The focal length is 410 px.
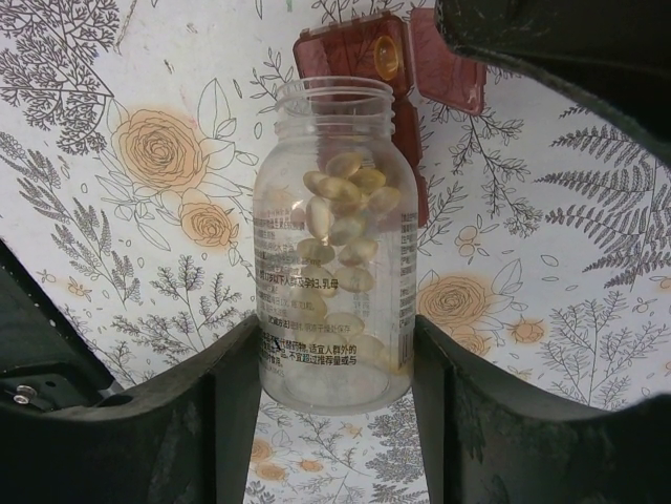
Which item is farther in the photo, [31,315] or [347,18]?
[31,315]

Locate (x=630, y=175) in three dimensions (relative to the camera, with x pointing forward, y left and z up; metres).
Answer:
(0.189, -0.135, 0.037)

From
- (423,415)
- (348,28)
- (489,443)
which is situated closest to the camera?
(489,443)

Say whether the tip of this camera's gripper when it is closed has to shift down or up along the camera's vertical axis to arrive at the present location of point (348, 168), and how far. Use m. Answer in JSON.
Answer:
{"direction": "up", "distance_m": 0.042}

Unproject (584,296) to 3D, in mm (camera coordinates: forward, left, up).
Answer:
(234, -141, -23)

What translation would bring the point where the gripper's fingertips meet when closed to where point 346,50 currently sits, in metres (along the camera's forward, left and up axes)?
(0.005, -0.004, 0.097)

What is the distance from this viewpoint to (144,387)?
72 millimetres

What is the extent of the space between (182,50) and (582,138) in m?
0.17

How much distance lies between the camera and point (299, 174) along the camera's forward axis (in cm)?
10.7

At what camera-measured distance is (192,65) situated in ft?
0.54

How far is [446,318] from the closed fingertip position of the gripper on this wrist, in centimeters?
11.9

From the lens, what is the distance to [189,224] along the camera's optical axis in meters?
0.21

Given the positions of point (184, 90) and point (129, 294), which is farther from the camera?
point (129, 294)

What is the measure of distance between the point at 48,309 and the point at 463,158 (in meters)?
0.26

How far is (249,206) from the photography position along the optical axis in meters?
0.20

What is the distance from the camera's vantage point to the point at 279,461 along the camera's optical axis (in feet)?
1.17

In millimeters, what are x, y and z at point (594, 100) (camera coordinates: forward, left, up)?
(61, -38, 23)

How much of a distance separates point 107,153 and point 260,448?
264 millimetres

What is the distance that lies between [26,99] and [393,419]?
294 mm

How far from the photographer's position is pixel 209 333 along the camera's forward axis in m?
0.26

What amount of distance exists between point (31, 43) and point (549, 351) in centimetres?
31.2

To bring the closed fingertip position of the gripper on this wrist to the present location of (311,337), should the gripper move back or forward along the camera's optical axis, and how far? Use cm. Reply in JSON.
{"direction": "back", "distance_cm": 3.6}

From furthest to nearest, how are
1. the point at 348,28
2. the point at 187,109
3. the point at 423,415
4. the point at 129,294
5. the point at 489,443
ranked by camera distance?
the point at 129,294
the point at 187,109
the point at 348,28
the point at 423,415
the point at 489,443

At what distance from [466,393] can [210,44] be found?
0.514 feet

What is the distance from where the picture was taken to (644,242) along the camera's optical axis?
0.21 m

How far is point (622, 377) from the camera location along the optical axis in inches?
10.89

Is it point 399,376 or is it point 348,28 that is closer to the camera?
point 399,376
